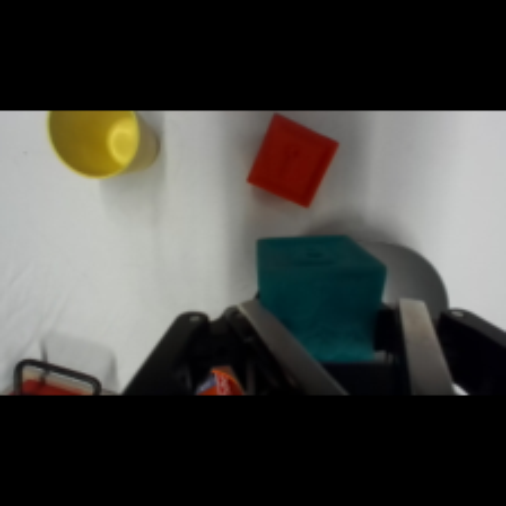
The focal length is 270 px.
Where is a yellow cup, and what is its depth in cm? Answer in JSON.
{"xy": [96, 141], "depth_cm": 28.9}
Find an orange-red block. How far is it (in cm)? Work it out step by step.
Location: (292, 159)
Edges: (276, 193), (306, 130)
Size in the image = sqrt((306 - 276)^2 + (193 - 130)^2) = 70 px
Real size ≈ 5.1 cm
Distance from the camera = focal length * real size / size in the image = 270 * 5.1 / 70 = 19.7 cm
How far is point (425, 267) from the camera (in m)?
0.281
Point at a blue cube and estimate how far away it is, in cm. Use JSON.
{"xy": [319, 297], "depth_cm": 11.5}
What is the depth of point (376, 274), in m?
0.113
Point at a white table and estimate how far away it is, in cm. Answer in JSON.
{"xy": [170, 249], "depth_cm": 33.5}
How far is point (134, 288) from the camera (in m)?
0.346
